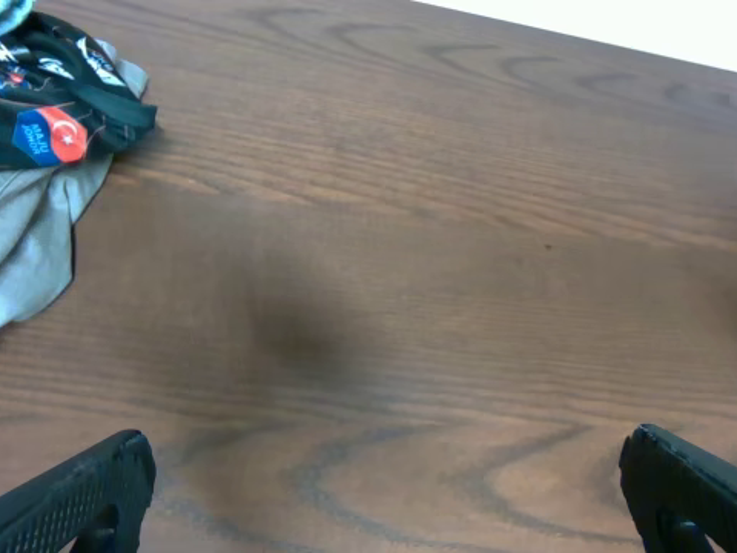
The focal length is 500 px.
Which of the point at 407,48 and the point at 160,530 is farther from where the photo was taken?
the point at 407,48

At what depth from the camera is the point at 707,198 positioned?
531 millimetres

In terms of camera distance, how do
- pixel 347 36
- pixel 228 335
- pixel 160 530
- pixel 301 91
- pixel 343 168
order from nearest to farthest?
pixel 160 530
pixel 228 335
pixel 343 168
pixel 301 91
pixel 347 36

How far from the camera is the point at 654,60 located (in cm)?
65.3

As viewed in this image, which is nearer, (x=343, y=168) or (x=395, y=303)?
(x=395, y=303)

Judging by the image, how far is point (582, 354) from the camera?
39.3 centimetres

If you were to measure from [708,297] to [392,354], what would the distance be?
0.32m

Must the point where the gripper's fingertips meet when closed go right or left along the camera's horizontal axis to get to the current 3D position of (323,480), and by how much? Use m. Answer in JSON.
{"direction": "left", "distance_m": 0.031}

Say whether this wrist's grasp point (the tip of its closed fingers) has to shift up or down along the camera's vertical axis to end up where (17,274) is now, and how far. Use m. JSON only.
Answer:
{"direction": "up", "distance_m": 0.035}

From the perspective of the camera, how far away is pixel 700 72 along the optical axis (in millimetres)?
664

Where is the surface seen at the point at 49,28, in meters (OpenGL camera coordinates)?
(-0.218, 0.170, -0.349)

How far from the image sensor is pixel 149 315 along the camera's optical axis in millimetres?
338

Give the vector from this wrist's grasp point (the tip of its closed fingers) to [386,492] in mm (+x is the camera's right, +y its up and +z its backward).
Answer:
(8, -101, -215)

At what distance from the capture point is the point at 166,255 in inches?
14.30

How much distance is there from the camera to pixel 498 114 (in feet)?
1.73

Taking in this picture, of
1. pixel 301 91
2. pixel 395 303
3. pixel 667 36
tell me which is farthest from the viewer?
pixel 667 36

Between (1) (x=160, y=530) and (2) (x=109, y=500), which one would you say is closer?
(2) (x=109, y=500)

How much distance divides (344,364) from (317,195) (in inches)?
5.86

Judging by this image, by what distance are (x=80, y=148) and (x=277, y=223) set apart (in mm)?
139

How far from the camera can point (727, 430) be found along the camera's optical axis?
1.258 ft

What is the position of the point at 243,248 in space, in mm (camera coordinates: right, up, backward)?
(-93, 21, -379)

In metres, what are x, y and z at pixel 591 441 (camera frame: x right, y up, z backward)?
(0.163, -0.121, -0.355)

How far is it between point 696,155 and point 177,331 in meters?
0.59

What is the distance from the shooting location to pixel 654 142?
0.56 m

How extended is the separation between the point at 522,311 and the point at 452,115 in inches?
8.79

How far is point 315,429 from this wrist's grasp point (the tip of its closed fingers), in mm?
238

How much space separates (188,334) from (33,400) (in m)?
0.09
